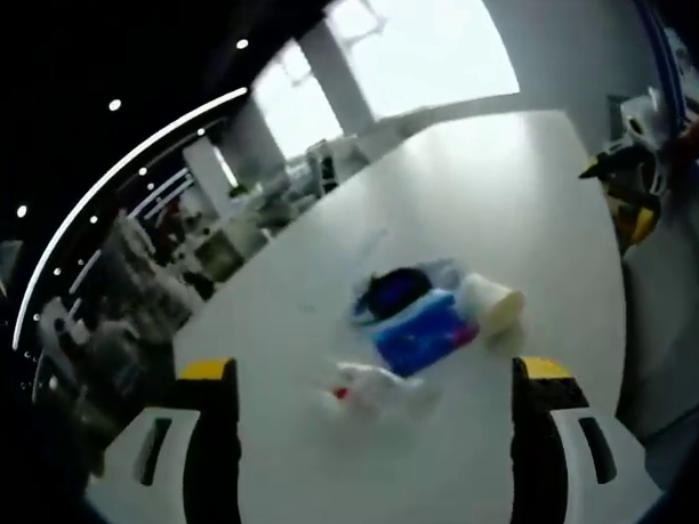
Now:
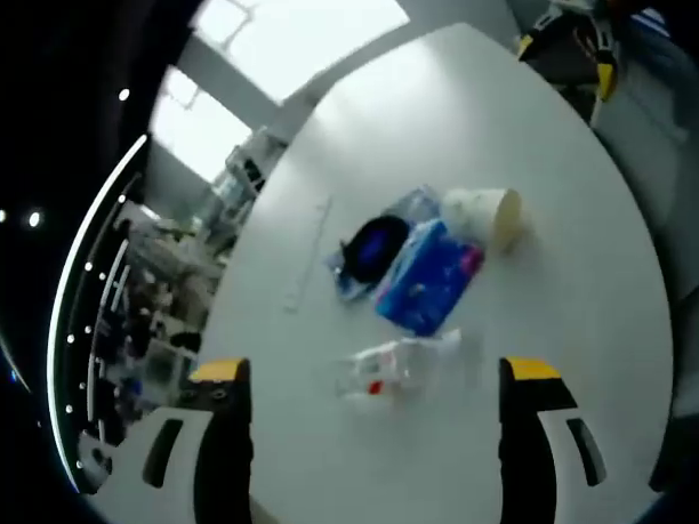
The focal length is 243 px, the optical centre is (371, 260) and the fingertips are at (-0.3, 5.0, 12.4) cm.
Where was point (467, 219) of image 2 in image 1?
[473, 301]
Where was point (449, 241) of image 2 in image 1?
[453, 312]
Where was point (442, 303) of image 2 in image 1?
[423, 356]
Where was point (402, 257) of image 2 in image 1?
[411, 308]
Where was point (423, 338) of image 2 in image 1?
[396, 375]
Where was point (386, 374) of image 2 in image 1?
[354, 387]
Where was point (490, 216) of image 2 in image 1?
[490, 306]
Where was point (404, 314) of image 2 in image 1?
[391, 351]
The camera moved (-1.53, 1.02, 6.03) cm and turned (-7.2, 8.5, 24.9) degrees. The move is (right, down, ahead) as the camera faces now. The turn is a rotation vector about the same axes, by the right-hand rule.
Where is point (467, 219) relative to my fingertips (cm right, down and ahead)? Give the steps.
In image 1: (473, 301)
Lens distortion: too large to triangulate
Estimated depth ≈ 25.1 cm
Right of the camera ≈ 10.6 cm
Down from the camera ≈ -4.5 cm
From the fingertips = (right, down, depth) - fingertips = (10.6, -4.5, 25.1) - (-0.3, 5.0, 12.4) = (10.9, -9.5, 12.7) cm
Would the fingertips close on that exact spot? no
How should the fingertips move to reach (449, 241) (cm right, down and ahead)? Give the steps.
In image 1: (453, 312)
Lens distortion: too large to triangulate
Estimated depth ≈ 27.1 cm
Right of the camera ≈ 9.0 cm
Down from the camera ≈ -2.2 cm
From the fingertips = (right, down, depth) - fingertips = (9.0, -2.2, 27.1) - (-0.3, 5.0, 12.4) = (9.3, -7.2, 14.7) cm
Would the fingertips close on that exact spot? no
